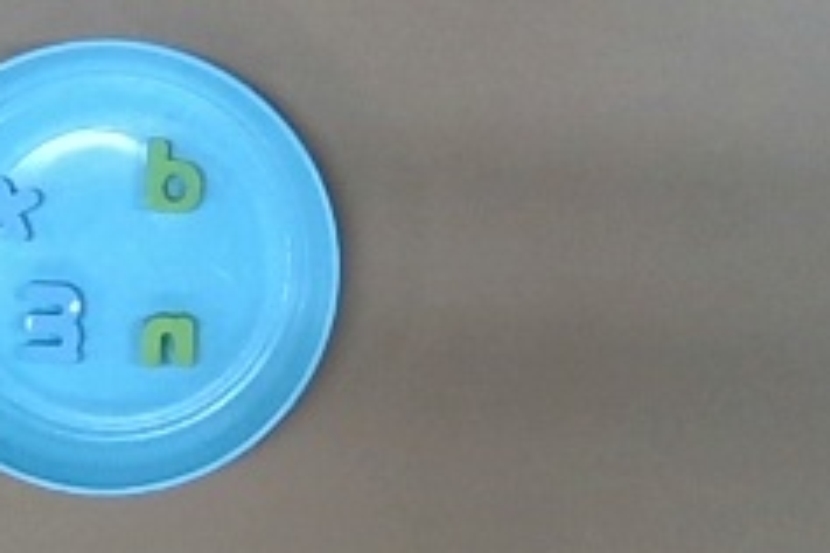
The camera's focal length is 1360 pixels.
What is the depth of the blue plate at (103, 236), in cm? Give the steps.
Real span: about 19.8 cm
Edges: (106, 43), (106, 491)
Span in the image = 491 - 43 = 448 px
Distance from the camera = focal length * real span / span in the image = 1360 * 19.8 / 448 = 60.1 cm
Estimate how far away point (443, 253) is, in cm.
62.2
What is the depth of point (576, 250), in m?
0.626
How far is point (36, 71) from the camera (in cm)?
58.1
